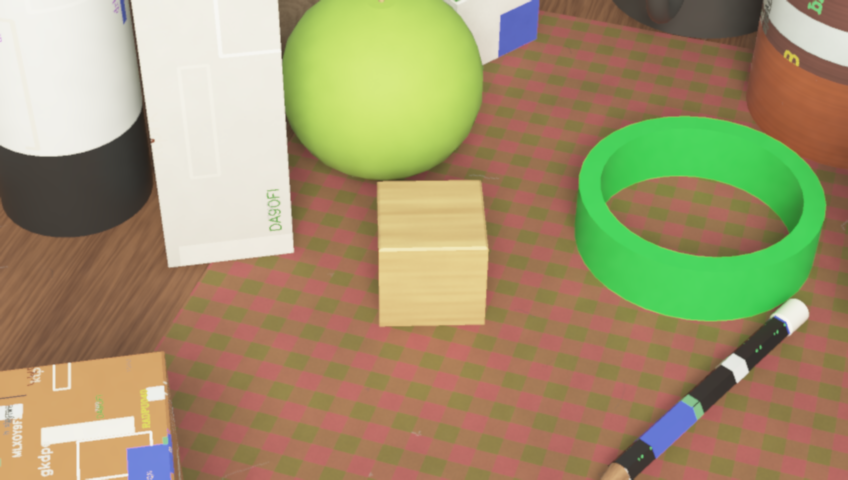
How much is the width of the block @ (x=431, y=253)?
0.038m
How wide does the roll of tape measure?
0.088m
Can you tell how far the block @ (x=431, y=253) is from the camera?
0.510m
